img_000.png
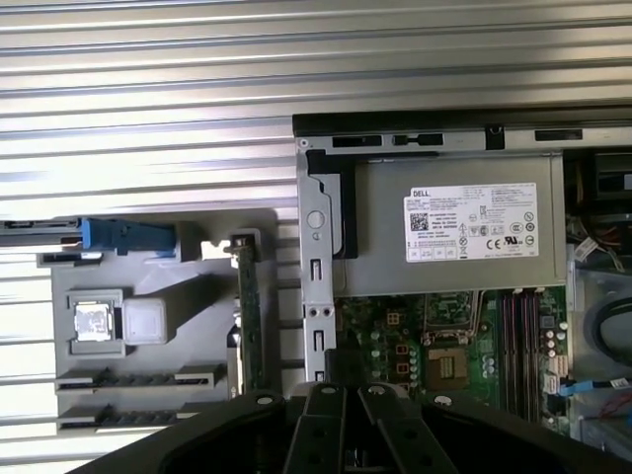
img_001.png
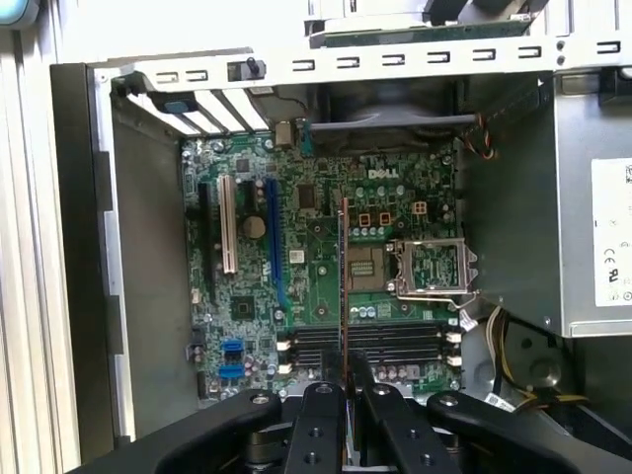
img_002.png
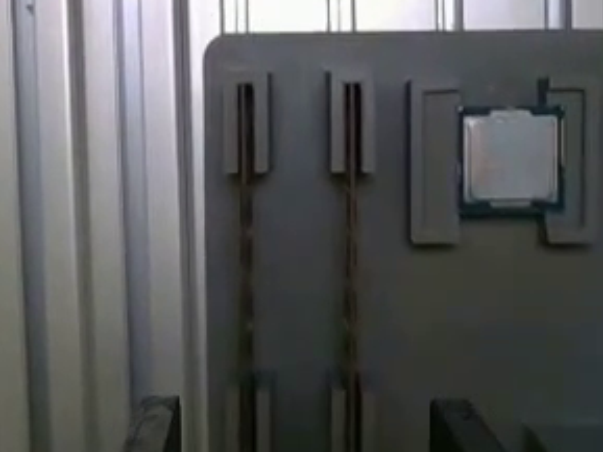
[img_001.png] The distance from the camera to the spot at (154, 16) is 36.0 cm.
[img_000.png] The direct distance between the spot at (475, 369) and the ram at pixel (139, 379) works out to 31.7 cm.
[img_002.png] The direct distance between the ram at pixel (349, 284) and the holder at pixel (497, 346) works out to 5.9 cm.
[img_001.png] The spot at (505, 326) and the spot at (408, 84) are 24.9 cm apart.
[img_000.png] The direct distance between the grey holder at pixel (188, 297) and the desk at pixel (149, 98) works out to 20.6 cm.
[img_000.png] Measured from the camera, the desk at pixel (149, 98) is 37.6 cm away.
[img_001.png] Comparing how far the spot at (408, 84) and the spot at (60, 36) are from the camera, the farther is the spot at (60, 36).
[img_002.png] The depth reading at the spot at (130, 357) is 31.2 cm.
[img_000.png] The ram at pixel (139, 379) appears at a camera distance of 36.4 cm.
